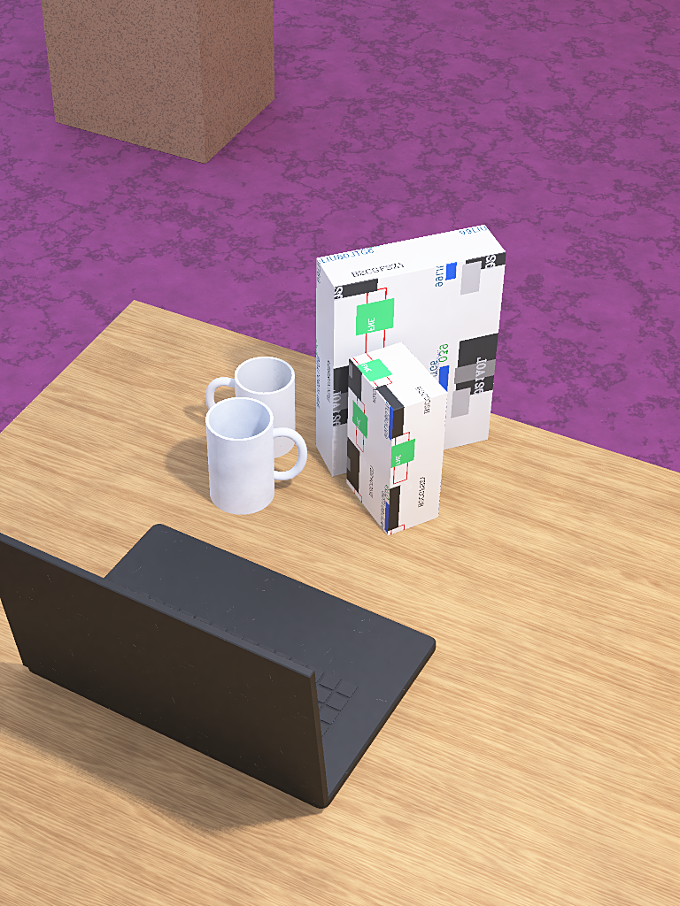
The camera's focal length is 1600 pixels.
In camera coordinates, the box near x=419, y=312 has a depth of one hundred seventy centimetres.
Seen from the camera, the spot at pixel x=266, y=694 lies at a depth of one hundred thirty-seven centimetres.
The laptop near x=212, y=666 has a depth from the camera of one hundred thirty-eight centimetres.
Comparing the spot at pixel x=340, y=730 with the spot at pixel x=334, y=419, the object at greater depth is the spot at pixel x=334, y=419.
Comparing the mug near x=248, y=458 and the spot at pixel x=501, y=394, the more distant object is the spot at pixel x=501, y=394.
